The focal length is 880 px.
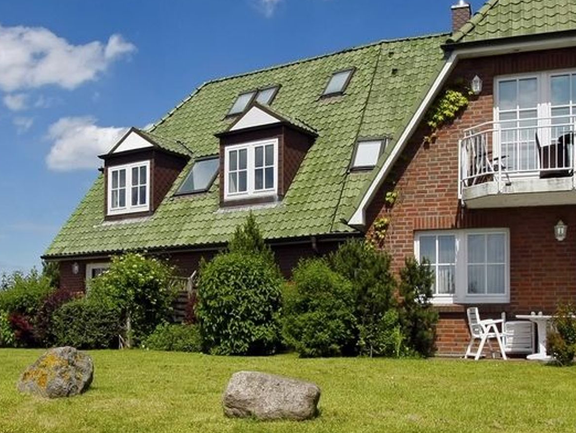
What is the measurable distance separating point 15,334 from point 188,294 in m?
4.82

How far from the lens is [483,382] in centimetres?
1253

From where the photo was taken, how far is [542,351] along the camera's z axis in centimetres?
1626

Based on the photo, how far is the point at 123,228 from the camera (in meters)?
25.0

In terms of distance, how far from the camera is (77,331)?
21.5 m

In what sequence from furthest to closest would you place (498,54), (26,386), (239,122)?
(239,122), (498,54), (26,386)

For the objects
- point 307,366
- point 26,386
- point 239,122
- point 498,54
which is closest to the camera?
point 26,386

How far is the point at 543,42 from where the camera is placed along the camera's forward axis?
16.8 metres

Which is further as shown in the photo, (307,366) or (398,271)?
(398,271)

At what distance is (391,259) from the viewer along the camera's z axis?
17.7 metres

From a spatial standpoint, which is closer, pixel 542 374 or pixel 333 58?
pixel 542 374

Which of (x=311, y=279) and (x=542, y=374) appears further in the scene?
(x=311, y=279)

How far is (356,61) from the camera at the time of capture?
2459 centimetres

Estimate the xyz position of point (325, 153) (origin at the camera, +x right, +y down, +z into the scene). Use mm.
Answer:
(940, -1584, 21844)

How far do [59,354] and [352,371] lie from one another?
4.58 meters

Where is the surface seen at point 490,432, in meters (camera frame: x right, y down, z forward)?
(2.07, 2.20, 8.98)

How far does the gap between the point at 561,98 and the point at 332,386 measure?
27.2 ft

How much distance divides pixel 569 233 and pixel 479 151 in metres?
2.36

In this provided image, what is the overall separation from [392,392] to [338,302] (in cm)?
520

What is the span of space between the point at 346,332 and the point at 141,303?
6.79 meters

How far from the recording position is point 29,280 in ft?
79.8

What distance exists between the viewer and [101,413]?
1055 cm

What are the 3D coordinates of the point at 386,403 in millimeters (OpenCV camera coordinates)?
(1212, 2279, 10783)
